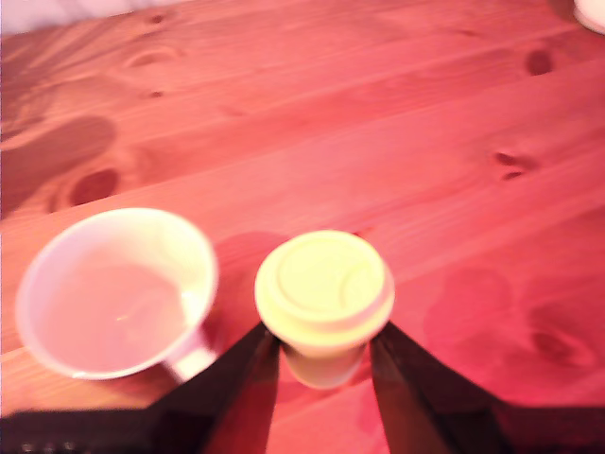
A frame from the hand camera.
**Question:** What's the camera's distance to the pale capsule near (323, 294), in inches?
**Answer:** about 3.7 inches

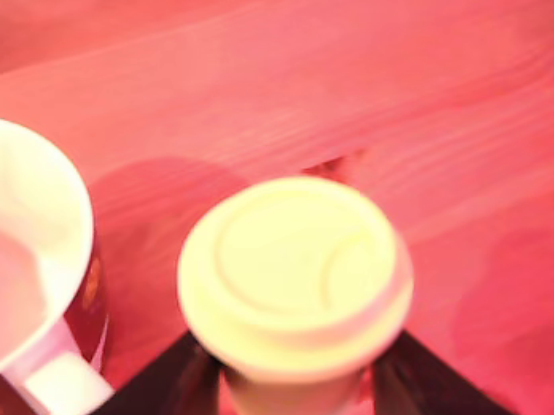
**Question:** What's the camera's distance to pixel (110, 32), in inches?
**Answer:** about 12.6 inches

